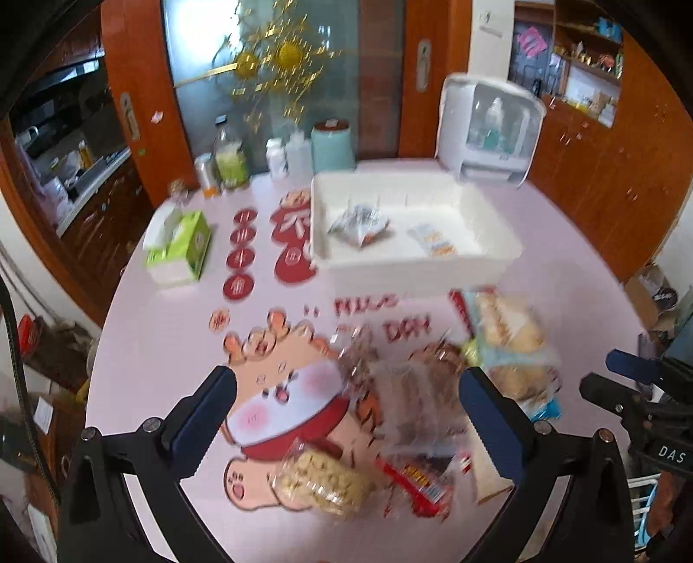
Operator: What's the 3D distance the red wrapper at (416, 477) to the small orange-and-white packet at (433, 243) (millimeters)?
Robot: 387 mm
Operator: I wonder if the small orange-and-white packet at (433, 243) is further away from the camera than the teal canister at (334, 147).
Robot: no
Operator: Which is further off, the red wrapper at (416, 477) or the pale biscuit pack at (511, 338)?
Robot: the pale biscuit pack
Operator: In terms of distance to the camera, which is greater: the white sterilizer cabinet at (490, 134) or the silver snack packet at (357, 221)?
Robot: the white sterilizer cabinet
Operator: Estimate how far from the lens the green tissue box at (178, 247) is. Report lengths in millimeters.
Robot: 385 mm
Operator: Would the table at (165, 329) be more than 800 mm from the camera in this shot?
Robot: no
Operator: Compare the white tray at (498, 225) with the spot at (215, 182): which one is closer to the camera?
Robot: the white tray at (498, 225)
